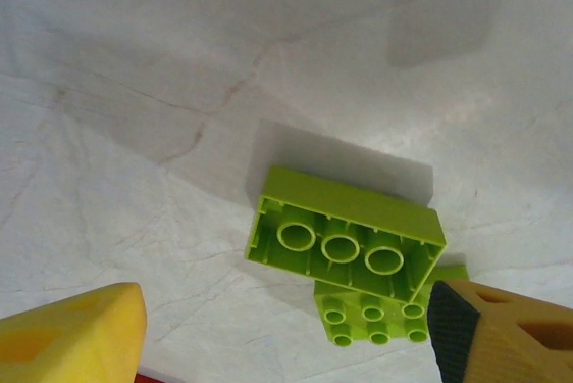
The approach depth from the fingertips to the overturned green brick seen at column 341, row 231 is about 4.3 cm.
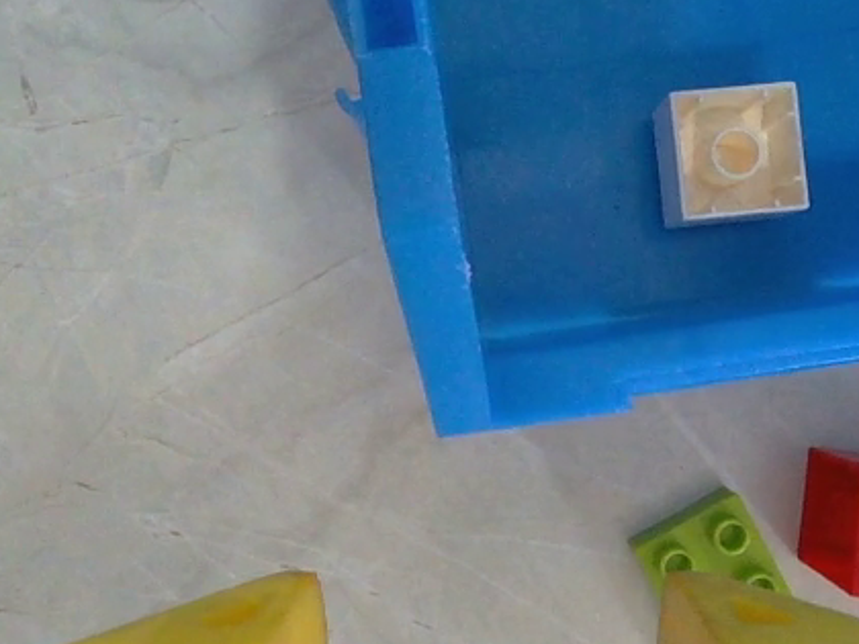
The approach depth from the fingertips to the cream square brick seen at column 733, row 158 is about 12.6 cm.
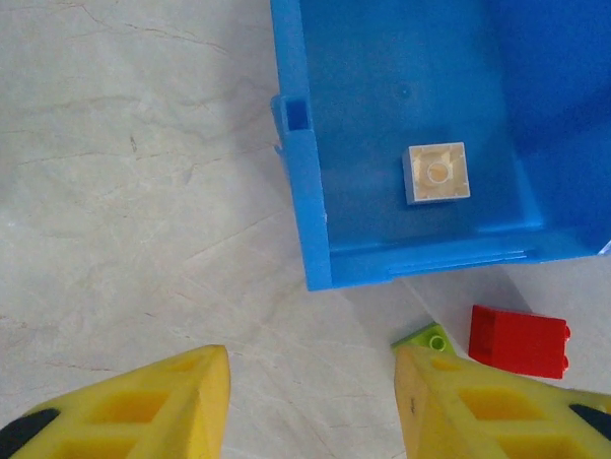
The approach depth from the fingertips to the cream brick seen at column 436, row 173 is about 14.6 cm.
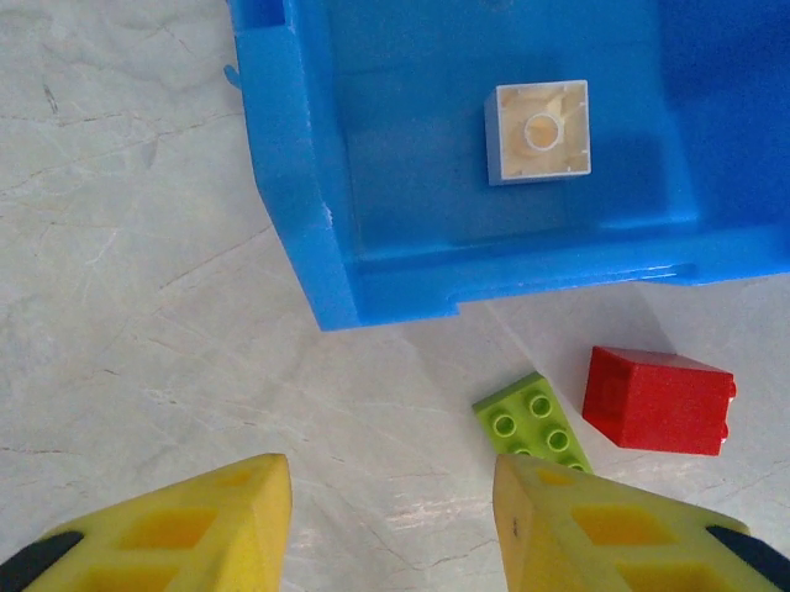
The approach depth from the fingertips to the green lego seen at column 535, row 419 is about 8.5 cm.
